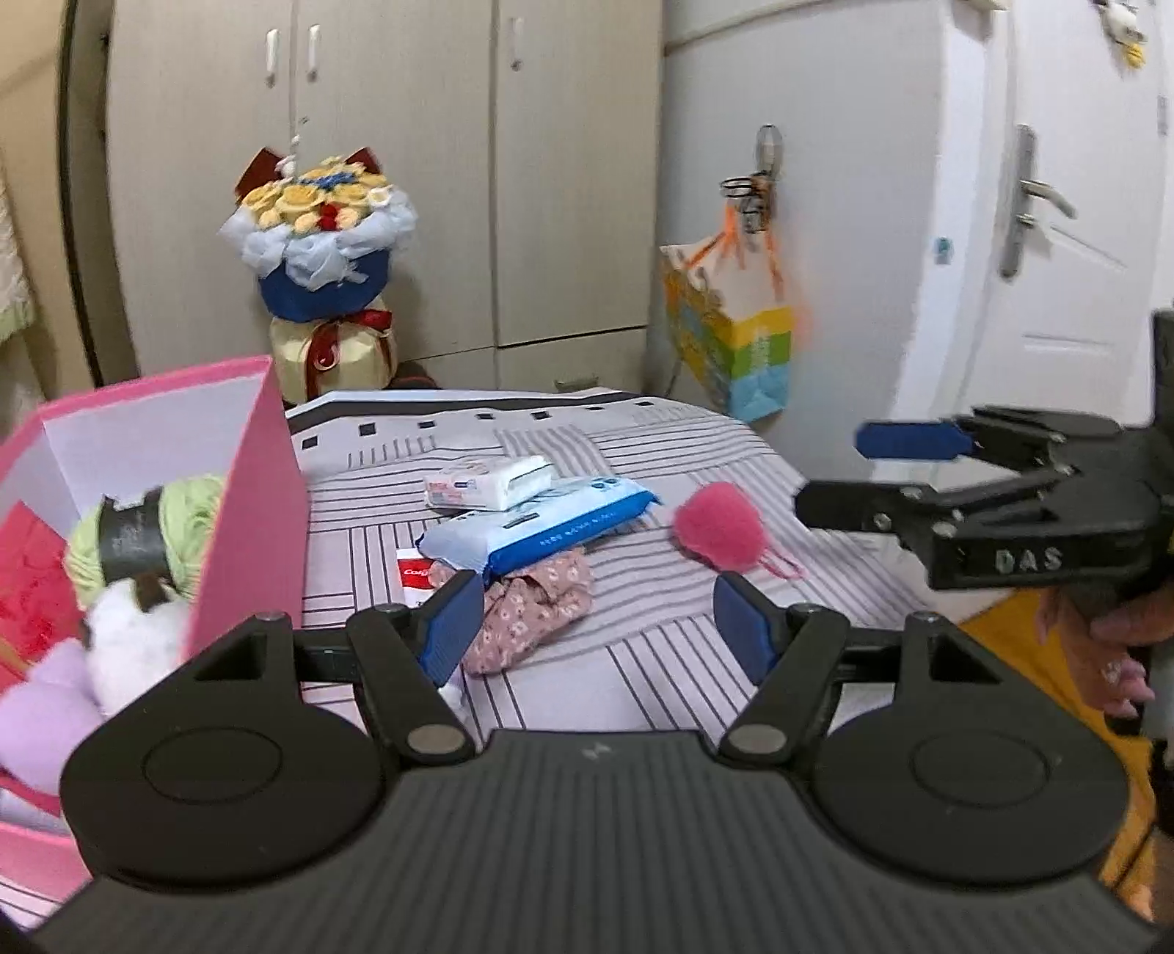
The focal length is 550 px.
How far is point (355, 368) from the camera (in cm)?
73.7
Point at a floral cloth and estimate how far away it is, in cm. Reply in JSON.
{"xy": [536, 601], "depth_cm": 25.3}
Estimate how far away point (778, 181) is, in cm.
74.3
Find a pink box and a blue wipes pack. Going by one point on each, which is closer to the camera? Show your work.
Pink box: pixel (128, 439), depth ≈ 26.8 cm
Blue wipes pack: pixel (577, 511), depth ≈ 29.8 cm
Compare the depths: 26.8 < 29.8
Closer: pink box
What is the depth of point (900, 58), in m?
0.459
